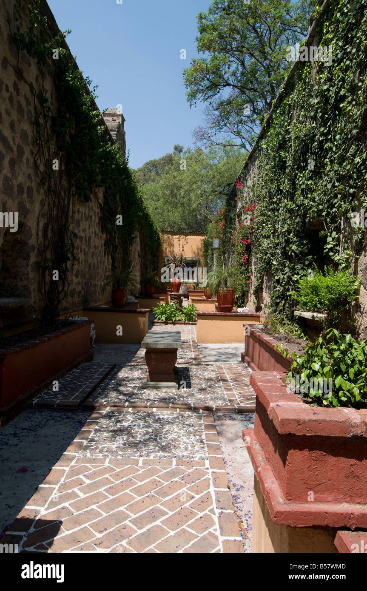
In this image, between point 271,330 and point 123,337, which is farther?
point 123,337

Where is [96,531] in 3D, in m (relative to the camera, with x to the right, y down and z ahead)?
(-0.52, 1.43, 2.12)

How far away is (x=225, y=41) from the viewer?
13438mm

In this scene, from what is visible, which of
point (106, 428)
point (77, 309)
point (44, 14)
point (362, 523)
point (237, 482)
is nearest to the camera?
point (362, 523)

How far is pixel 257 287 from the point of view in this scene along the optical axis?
26.9ft

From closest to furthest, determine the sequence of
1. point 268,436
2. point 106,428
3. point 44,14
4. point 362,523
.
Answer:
point 362,523, point 268,436, point 106,428, point 44,14

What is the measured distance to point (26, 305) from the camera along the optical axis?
5305mm

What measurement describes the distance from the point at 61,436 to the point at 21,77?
15.2 ft

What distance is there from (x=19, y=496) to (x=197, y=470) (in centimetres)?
132

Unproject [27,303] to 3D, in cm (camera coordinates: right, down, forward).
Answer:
(-208, 10, 466)

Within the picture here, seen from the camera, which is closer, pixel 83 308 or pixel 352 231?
pixel 352 231

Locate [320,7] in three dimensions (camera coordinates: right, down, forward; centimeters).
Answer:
(173, -364, 444)

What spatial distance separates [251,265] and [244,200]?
2.16 metres

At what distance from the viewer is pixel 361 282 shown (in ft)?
11.3

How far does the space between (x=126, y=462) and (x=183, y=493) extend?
63cm

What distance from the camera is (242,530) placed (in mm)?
2195

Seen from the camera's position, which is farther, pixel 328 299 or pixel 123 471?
pixel 328 299

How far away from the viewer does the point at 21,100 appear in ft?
15.8

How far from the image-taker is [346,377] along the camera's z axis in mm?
1682

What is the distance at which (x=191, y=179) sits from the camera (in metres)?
20.8

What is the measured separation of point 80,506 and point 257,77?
1659 centimetres

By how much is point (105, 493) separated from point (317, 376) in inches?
70.0

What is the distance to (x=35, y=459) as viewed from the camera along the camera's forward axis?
2938 millimetres
